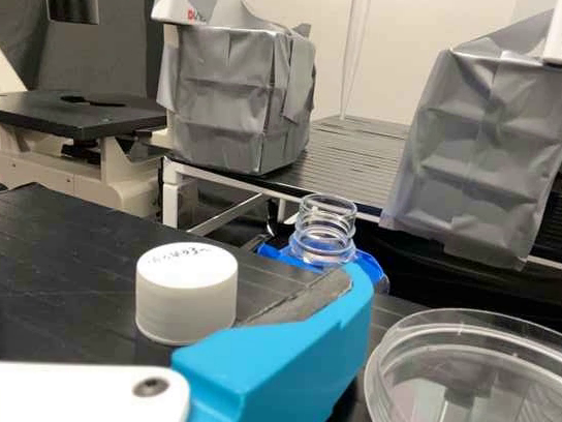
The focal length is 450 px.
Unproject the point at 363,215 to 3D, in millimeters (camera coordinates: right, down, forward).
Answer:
(64, 4, 350)

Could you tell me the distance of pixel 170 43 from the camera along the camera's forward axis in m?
0.391

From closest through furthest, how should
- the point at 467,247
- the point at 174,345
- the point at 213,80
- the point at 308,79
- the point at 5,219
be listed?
1. the point at 174,345
2. the point at 5,219
3. the point at 467,247
4. the point at 213,80
5. the point at 308,79

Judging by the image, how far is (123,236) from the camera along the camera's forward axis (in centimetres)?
25.2

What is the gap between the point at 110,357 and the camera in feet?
0.526

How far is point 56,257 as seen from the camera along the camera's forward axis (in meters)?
0.226

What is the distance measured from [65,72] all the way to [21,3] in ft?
0.542

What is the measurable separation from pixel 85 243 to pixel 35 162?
11.77 inches

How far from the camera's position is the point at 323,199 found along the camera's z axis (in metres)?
0.268

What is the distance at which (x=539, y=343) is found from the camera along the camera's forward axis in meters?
0.170

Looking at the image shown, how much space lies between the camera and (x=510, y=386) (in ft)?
0.543

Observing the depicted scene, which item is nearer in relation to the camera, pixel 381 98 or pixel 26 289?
pixel 26 289

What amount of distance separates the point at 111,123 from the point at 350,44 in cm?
73.2

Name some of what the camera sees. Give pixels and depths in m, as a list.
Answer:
- bottle (324,235): 0.253 m

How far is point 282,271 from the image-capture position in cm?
23.0

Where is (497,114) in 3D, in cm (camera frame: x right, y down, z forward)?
(12.6, -5.6, 26.2)

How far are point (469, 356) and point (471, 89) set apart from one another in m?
0.161
